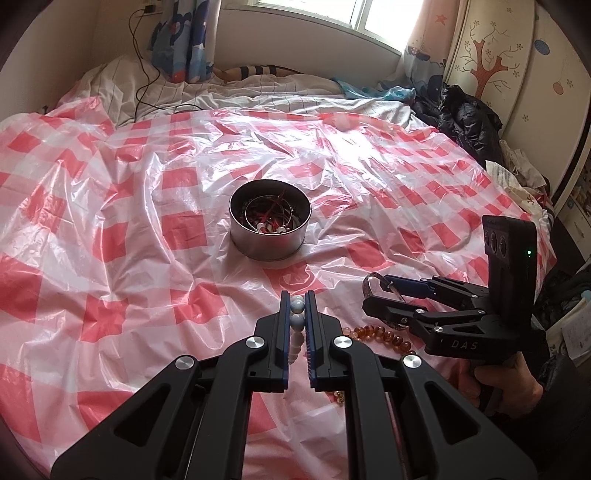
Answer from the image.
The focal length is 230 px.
Of the point at (381, 171) and the point at (420, 267), the more remote from the camera is the point at (381, 171).
Of the point at (316, 57) and the point at (272, 295), the more remote from the camera is the point at (316, 57).
Of the point at (290, 55) and the point at (348, 348), the more remote from the camera is the point at (290, 55).
Along the camera's viewing axis, the point at (135, 159) is 32.0 centimetres out.
From the point at (272, 295) to the point at (420, 267) it is 20.7 centimetres.
